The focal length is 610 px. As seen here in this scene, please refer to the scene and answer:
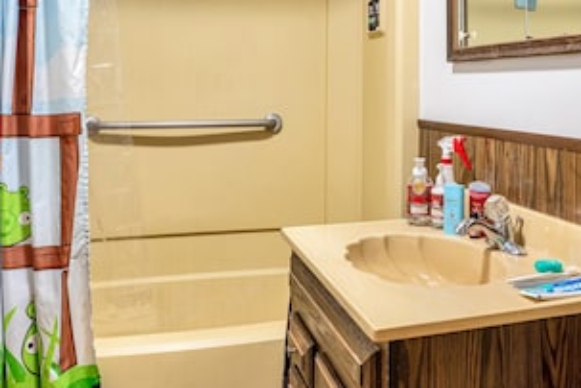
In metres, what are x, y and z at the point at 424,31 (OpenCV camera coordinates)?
(0.46, -0.55, 1.98)

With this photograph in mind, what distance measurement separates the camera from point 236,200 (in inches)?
106

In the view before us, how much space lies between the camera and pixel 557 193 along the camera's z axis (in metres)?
1.36

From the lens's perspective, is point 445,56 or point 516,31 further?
point 445,56

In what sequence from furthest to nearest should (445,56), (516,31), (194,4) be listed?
(194,4)
(445,56)
(516,31)

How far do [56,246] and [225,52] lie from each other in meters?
1.12

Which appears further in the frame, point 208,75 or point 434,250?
point 208,75

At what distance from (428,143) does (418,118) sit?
0.37 ft

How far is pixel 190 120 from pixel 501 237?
5.07 feet

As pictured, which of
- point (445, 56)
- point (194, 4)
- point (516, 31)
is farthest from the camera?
point (194, 4)

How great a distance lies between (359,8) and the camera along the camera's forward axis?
2472 millimetres

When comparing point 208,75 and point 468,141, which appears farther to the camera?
point 208,75

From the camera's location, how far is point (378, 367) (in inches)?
42.5

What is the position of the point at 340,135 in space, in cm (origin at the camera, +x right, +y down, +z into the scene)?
(23, -27, 268)

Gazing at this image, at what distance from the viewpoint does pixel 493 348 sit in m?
1.09

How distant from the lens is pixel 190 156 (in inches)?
104

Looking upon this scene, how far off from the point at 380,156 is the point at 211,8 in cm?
98

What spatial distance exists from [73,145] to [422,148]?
3.64 ft

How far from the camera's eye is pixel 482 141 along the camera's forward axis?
1.66m

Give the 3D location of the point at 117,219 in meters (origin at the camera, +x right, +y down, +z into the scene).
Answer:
(-0.57, 0.08, 2.13)

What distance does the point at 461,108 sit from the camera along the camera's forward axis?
1.78 metres

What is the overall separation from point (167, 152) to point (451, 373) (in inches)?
71.3

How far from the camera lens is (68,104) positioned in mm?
1863
